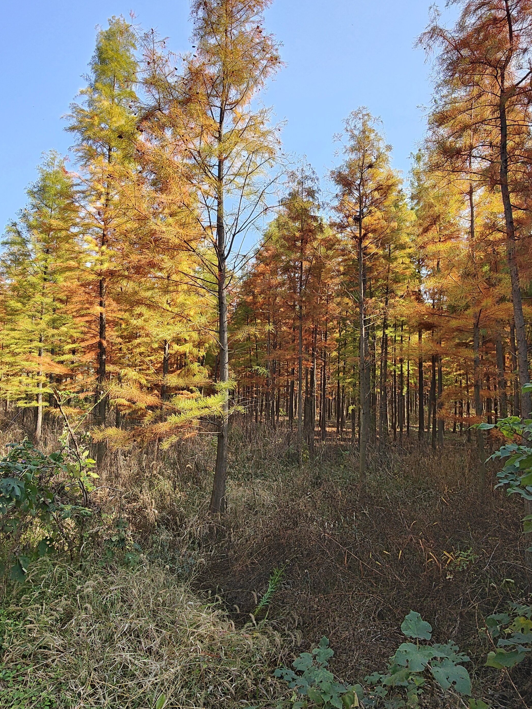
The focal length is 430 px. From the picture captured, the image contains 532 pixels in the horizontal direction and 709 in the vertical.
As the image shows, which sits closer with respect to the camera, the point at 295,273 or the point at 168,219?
the point at 168,219

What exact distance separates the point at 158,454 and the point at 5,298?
8.66 m

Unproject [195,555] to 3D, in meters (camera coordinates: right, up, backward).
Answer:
(-0.88, -2.49, -5.44)

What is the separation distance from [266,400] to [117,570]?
19.5 metres

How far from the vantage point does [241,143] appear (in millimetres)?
6462

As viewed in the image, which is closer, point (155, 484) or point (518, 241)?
point (518, 241)

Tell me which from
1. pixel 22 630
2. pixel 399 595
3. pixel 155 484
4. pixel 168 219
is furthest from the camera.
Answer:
pixel 155 484

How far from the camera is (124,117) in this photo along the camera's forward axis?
9805 mm

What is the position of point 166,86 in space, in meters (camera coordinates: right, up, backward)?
(-1.49, 4.00, -6.18)

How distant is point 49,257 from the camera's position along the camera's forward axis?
12415mm

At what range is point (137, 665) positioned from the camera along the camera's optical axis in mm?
3222

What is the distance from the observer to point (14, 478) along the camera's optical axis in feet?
12.0

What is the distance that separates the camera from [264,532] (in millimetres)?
5926

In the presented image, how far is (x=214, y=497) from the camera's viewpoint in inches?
270

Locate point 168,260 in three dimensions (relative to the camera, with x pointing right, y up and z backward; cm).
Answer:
(-156, 152, -675)

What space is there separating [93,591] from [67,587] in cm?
28

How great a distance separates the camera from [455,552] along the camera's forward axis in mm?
5121

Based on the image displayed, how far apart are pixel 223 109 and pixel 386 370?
44.9ft

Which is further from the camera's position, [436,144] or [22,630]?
[436,144]

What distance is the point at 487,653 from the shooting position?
3.46 m

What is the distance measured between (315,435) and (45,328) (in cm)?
1308

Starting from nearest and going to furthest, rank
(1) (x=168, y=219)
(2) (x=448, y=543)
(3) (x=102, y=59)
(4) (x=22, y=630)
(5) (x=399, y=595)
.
(4) (x=22, y=630)
(5) (x=399, y=595)
(2) (x=448, y=543)
(1) (x=168, y=219)
(3) (x=102, y=59)

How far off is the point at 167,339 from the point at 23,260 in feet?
28.3
